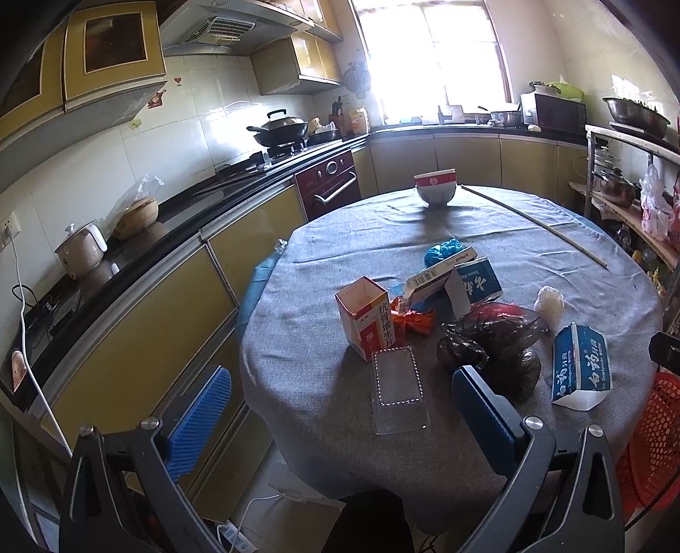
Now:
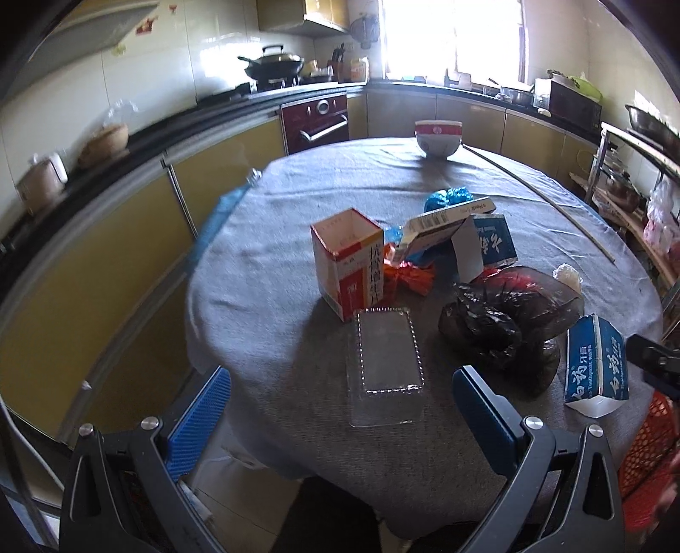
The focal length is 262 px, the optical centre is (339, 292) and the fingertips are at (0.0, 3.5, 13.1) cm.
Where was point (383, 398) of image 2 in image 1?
[397, 412]
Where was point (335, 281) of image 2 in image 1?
[357, 333]
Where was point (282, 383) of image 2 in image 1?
[324, 410]
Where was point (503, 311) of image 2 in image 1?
[475, 339]
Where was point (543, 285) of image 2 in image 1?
[511, 313]
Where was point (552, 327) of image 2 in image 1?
[520, 344]
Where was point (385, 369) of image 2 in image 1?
[397, 392]
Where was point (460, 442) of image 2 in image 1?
[459, 439]
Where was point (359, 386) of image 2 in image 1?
[379, 405]
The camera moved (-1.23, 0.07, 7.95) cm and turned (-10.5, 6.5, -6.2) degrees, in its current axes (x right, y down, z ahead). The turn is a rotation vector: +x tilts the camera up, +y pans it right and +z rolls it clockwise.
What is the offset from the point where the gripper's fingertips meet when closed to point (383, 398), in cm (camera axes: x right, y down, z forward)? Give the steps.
Match in image 1: (397, 412)
Lens distortion: too large to triangulate
Estimated depth ≈ 14.7 cm
Right of the camera ≈ 2.6 cm
Down from the camera ≈ 6.4 cm
Offset = (right, down, depth) - fingertips = (2.6, 6.4, 14.7) - (0.0, 3.5, 13.1) = (2.6, 2.9, 1.6) cm
Is that point where the fingertips would close? no
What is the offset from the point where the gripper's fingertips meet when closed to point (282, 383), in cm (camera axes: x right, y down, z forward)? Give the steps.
Match in image 1: (324, 410)
Lens distortion: too large to triangulate
Estimated depth ≈ 19.4 cm
Right of the camera ≈ -4.5 cm
Down from the camera ≈ 7.2 cm
Offset = (right, down, depth) - fingertips = (-4.5, 7.2, 19.4) - (0.0, 3.5, 13.1) = (-4.5, 3.7, 6.3) cm
Is that point where the fingertips would close? no
